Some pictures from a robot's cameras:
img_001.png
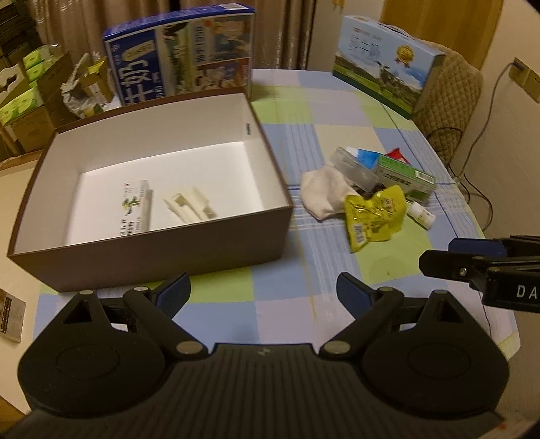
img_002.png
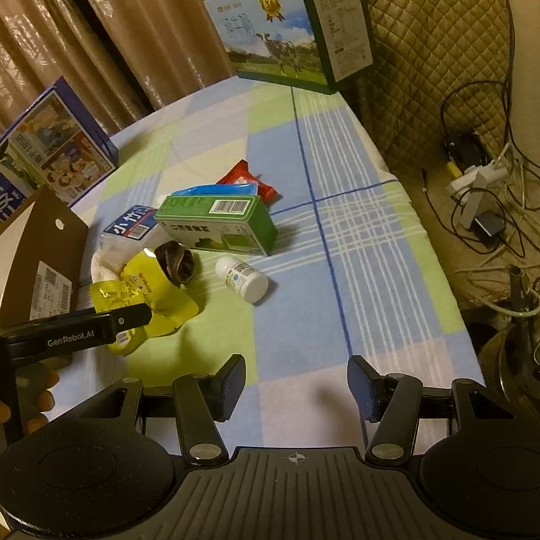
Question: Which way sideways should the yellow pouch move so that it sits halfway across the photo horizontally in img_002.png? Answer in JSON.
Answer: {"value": "right"}

